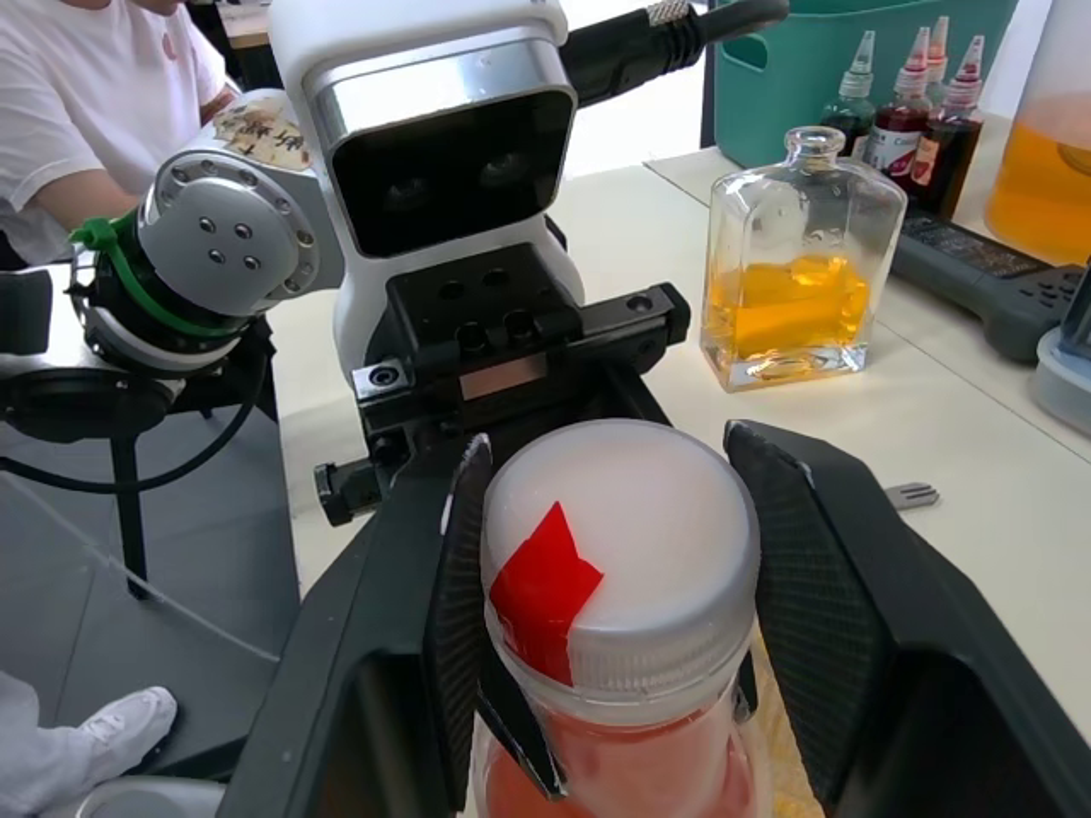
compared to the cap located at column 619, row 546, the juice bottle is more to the right in this shot.
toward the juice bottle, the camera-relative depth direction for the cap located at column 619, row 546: farther
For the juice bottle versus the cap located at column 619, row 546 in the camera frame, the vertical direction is up.
